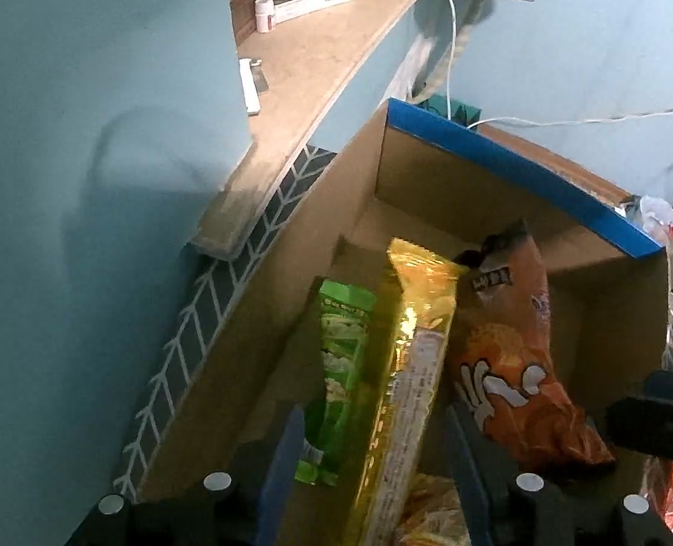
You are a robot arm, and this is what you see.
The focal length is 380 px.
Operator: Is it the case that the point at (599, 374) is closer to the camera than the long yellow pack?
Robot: no
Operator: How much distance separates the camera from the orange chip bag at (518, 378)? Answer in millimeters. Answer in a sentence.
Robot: The camera sees the orange chip bag at (518, 378) at a depth of 175 mm.
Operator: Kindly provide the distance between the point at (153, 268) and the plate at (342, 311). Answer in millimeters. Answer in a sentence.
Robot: I can't see the plate here.
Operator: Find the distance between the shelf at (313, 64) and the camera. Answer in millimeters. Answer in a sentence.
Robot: The estimated depth of the shelf at (313, 64) from the camera is 360 mm.
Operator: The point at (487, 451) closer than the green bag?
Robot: yes
